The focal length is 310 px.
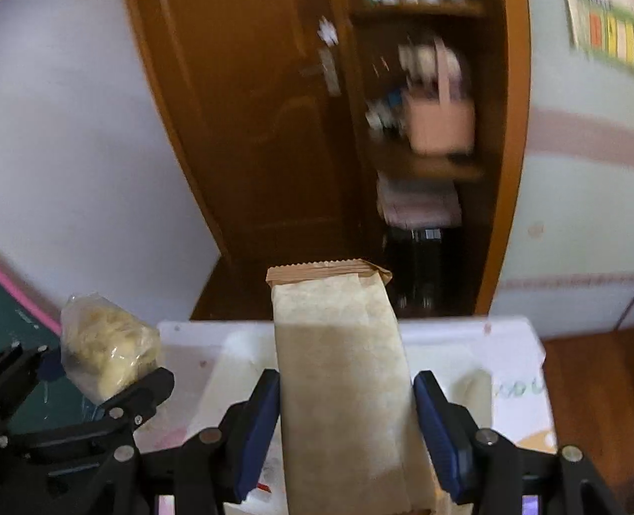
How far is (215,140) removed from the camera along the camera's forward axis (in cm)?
130.7

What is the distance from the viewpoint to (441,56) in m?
0.57

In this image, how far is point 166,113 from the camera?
47.30 inches

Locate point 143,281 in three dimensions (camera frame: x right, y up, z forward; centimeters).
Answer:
(-72.1, -7.6, 111.4)

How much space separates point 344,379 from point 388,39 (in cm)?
119.9

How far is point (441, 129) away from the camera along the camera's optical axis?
2.277ft

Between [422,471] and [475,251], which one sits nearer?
[422,471]

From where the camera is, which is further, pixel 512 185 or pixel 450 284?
pixel 450 284

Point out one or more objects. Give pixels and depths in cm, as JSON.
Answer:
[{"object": "wooden door", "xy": [247, 128], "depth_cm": 125.3}]

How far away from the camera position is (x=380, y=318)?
5.18 inches

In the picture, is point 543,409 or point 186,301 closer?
point 543,409

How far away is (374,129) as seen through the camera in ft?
3.21

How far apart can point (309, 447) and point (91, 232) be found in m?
1.12

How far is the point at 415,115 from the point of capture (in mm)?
690

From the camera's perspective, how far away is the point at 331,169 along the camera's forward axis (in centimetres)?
133.7

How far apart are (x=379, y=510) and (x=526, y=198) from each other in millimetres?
767

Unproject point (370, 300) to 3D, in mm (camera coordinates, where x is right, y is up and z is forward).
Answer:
(25, -20, 139)

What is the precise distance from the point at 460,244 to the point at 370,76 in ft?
2.38
